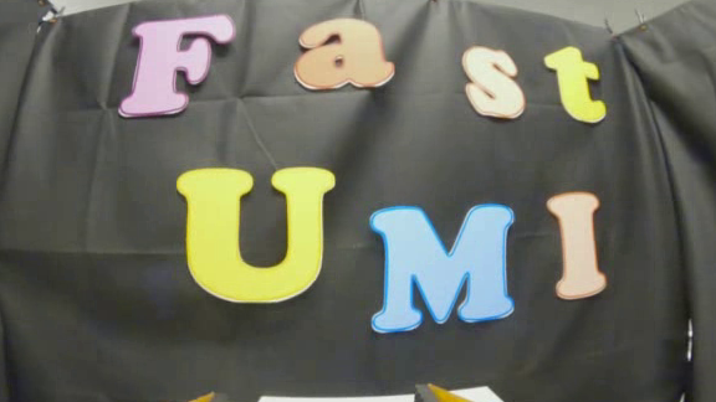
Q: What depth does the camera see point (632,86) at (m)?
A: 1.144 meters
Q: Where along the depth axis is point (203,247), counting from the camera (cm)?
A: 79.7 centimeters
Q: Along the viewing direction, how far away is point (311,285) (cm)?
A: 83.3 centimeters
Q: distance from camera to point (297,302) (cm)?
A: 81.5 centimeters
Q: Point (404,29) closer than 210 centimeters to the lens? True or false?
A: True
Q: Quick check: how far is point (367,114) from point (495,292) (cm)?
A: 58.6 centimeters
